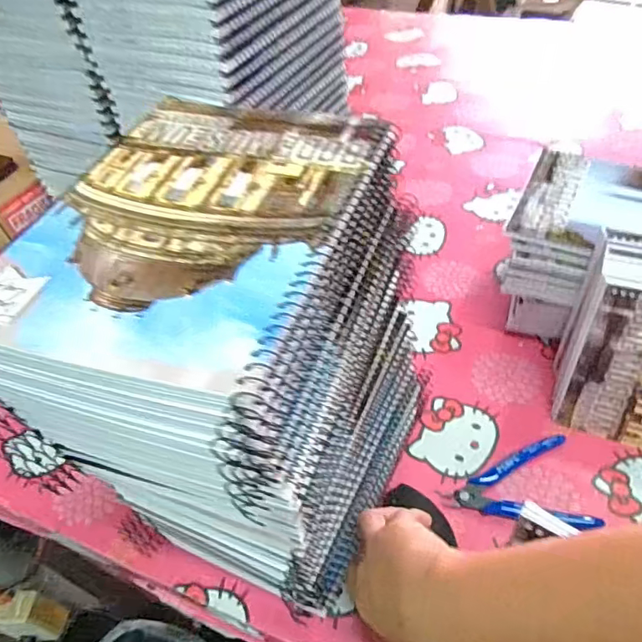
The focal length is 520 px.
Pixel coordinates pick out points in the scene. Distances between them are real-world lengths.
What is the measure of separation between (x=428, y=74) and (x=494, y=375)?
69.7 centimetres

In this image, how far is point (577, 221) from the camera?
19.20 inches

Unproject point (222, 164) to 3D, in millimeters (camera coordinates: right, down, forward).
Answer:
(-52, -82, 292)

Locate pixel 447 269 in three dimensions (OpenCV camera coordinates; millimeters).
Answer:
(156, -60, 637)

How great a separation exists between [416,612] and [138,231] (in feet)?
0.795

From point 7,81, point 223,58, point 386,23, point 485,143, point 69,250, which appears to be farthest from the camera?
point 386,23

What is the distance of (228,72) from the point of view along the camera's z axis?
44.9 cm

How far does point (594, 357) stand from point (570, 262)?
91 millimetres

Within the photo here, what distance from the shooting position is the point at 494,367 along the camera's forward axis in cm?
52.5

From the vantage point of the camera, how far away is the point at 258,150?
0.299m

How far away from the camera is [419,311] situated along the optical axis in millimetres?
589

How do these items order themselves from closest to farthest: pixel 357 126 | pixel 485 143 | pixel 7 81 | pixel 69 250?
pixel 69 250 → pixel 357 126 → pixel 7 81 → pixel 485 143

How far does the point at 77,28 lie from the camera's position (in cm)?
50.1

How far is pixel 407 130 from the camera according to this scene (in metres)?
0.864

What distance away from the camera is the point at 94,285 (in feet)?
0.767

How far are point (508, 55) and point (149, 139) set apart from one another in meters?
0.927

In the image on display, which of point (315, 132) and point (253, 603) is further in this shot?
point (253, 603)

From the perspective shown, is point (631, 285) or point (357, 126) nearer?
point (357, 126)

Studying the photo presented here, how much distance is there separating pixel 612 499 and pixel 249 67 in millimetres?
479

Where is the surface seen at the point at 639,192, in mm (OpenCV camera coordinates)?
(308, -121, 502)

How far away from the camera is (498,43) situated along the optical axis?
1.078m

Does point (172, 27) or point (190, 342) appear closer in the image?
point (190, 342)

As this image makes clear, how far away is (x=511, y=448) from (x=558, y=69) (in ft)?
2.558
